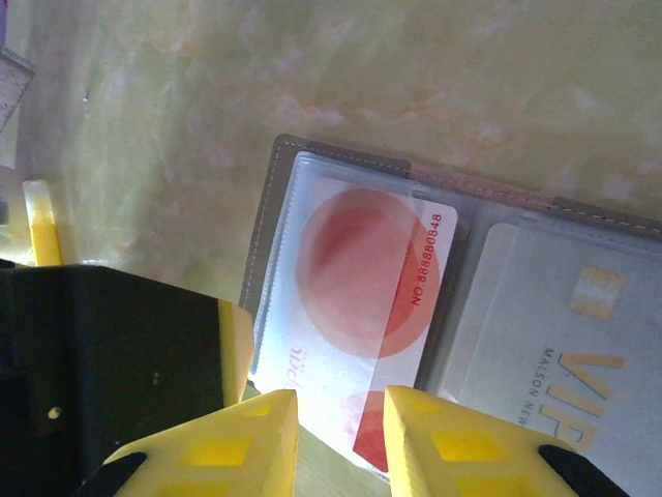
### Fingertips: closer than 10 cm to the grey card at pixel column 559, row 353?
Yes.

### Align with the card holder at pixel column 579, row 222: left or right?
right

### how far to strafe and how far to raise or lower to aim at the pale credit card at pixel column 362, row 269
I need it in cm. Count right and down as positive.
0.7, -1.1

### What's the along-axis gap between the gripper tips and the pale credit card at pixel column 362, row 269, in cm?
4.7

